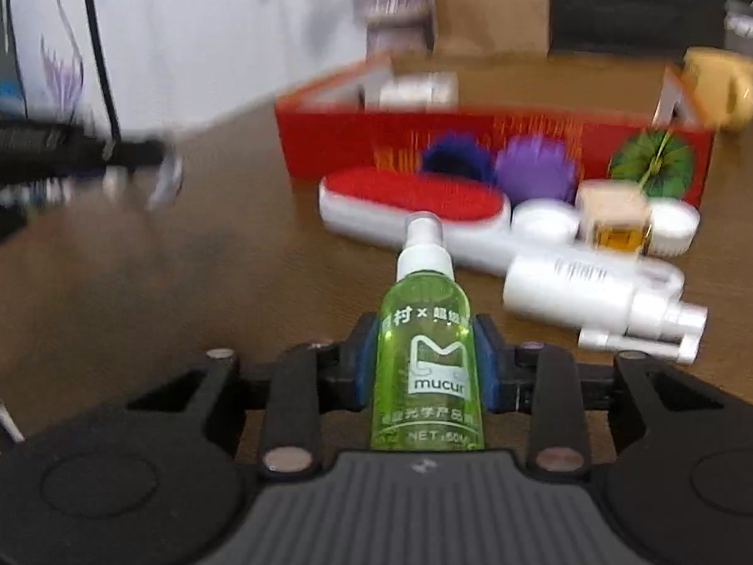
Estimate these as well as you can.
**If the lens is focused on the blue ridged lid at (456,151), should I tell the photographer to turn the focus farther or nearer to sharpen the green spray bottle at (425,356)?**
Nearer

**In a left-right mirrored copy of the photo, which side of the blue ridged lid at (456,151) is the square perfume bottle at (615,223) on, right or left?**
Left

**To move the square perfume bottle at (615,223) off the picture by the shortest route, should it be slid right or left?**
Right

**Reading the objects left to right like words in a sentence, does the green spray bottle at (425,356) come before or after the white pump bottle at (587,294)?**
Before

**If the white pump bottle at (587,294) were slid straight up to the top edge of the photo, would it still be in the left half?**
No

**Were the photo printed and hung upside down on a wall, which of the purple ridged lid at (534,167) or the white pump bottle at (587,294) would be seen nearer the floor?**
The purple ridged lid

